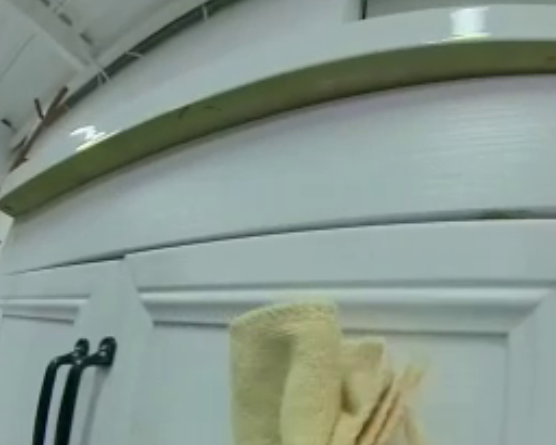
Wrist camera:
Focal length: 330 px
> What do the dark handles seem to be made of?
The dark handles seem to be made of metal.
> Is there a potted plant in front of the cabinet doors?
No, there is no potted plant in front of the cabinet doors.
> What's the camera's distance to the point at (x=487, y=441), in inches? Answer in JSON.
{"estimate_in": 3.3}
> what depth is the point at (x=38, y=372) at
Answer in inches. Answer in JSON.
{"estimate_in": 9.8}
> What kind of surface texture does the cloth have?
The cloth has a soft, fuzzy texture.
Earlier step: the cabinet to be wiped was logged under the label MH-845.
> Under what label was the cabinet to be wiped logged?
The cabinet was logged under the label MH-845.
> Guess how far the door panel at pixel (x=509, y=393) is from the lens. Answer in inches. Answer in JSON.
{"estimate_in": 3.5}
